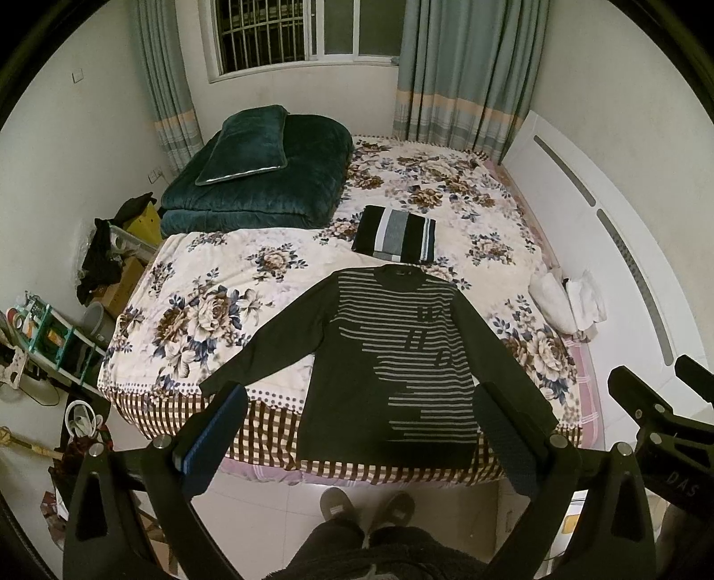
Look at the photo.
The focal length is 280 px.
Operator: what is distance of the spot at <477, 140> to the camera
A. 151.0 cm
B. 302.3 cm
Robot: A.
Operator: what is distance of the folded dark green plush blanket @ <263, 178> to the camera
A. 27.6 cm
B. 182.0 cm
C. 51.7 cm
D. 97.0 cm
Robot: D.
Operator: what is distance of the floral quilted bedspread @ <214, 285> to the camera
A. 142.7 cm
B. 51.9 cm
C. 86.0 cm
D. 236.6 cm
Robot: C.
